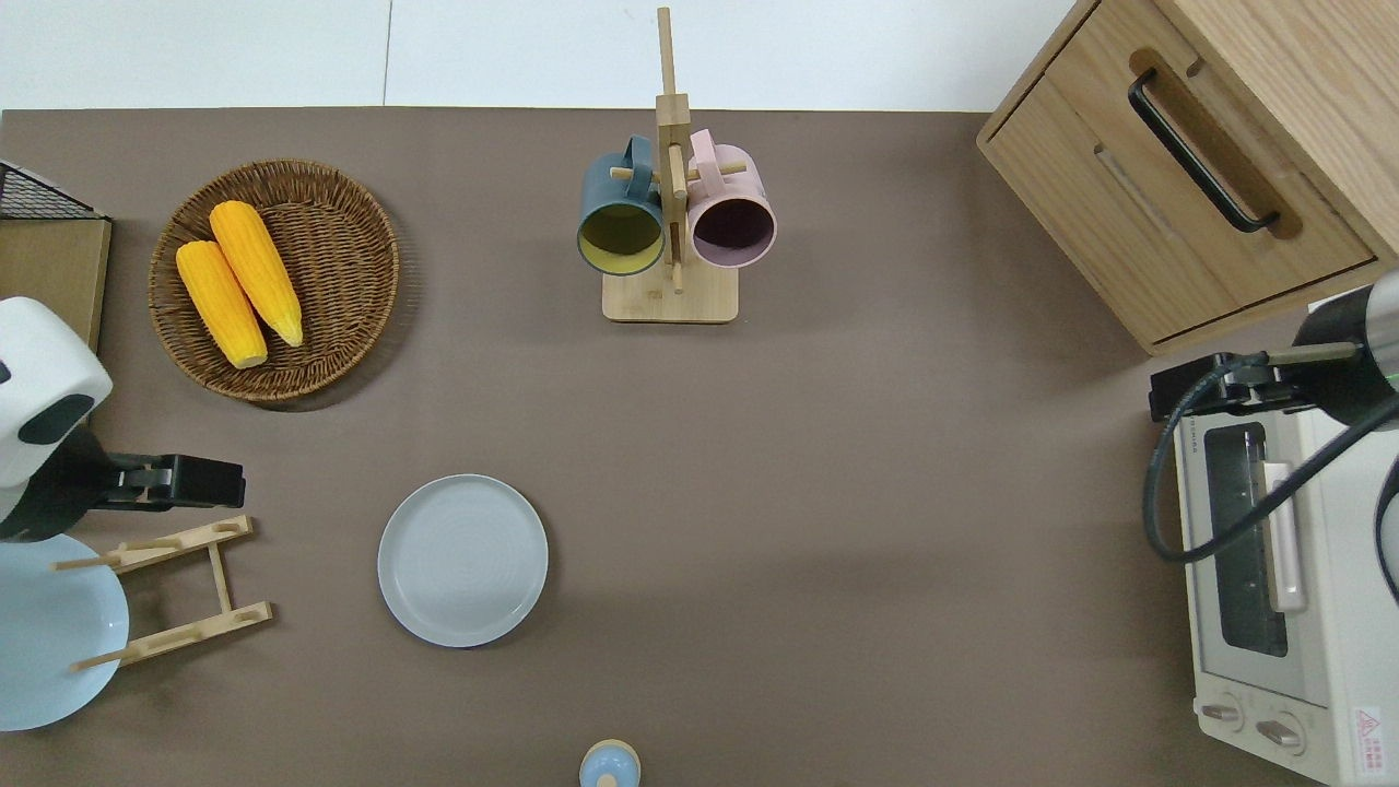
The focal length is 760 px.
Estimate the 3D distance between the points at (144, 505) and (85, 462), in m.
0.059
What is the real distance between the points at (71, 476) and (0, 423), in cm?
6.8
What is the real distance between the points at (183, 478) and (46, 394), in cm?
10.5
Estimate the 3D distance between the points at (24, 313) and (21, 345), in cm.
1.9
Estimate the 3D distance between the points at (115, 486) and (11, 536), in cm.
5.2
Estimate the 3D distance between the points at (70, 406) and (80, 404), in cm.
0.5
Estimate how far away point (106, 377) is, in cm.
37.5
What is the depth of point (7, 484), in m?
0.362
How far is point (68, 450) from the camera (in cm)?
40.7
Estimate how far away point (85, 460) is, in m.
0.418
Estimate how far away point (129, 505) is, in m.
0.462
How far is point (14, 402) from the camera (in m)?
0.353
